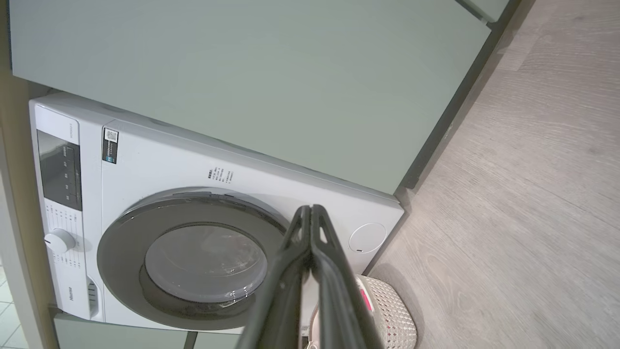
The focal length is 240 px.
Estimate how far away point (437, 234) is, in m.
0.599
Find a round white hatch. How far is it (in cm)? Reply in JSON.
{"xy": [367, 237], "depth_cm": 70.0}
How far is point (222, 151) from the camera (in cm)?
50.8
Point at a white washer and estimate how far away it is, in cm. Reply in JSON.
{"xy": [160, 164], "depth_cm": 48.4}
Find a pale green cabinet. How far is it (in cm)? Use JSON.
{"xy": [242, 72], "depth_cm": 44.4}
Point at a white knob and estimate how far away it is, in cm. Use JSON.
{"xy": [58, 239], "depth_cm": 51.8}
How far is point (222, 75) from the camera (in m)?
0.440
